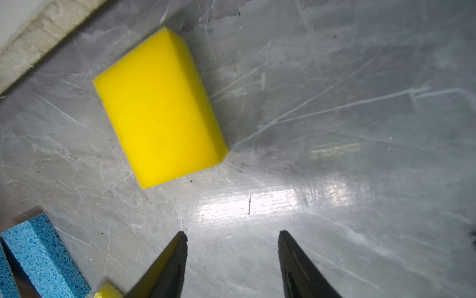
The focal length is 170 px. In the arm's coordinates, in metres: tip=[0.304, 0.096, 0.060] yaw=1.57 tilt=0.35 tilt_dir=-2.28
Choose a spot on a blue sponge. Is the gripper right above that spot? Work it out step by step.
Blue sponge: pixel (33, 242)
Going straight down, the gripper lands at: (246, 194)
Error right in the picture ≈ -0.263 m
Error up in the picture ≈ -0.088 m
Picture right, in the arm's axes = (cos(yaw), sin(yaw)) = (cos(1.57), sin(1.57)) = (0.001, 1.000)
Picture up, in the arm's axes = (-sin(yaw), cos(yaw)) = (-1.000, 0.001)
Move = error right × picture right + error up × picture up = -0.263 × (0.001, 1.000) + (-0.088) × (-1.000, 0.001) = (0.088, -0.263) m
Goal = tip + move = (0.304, 0.096) + (0.088, -0.263) = (0.392, -0.167) m
Length of the move = √(0.088² + (-0.263)²) = 0.277 m
Lined up (within 0.02 m)? 0.277 ≥ 0.02, so no
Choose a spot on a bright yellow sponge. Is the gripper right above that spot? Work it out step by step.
Bright yellow sponge: pixel (151, 90)
Going straight down, the gripper lands at: (246, 194)
Error right in the picture ≈ -0.058 m
Error up in the picture ≈ 0.077 m
Picture right, in the arm's axes = (cos(yaw), sin(yaw)) = (cos(1.57), sin(1.57)) = (0.001, 1.000)
Picture up, in the arm's axes = (-sin(yaw), cos(yaw)) = (-1.000, 0.001)
Move = error right × picture right + error up × picture up = -0.058 × (0.001, 1.000) + 0.077 × (-1.000, 0.001) = (-0.077, -0.058) m
Goal = tip + move = (0.304, 0.096) + (-0.077, -0.058) = (0.227, 0.038) m
Length of the move = √((-0.077)² + (-0.058)²) = 0.096 m
Lined up (within 0.02 m)? 0.096 ≥ 0.02, so no
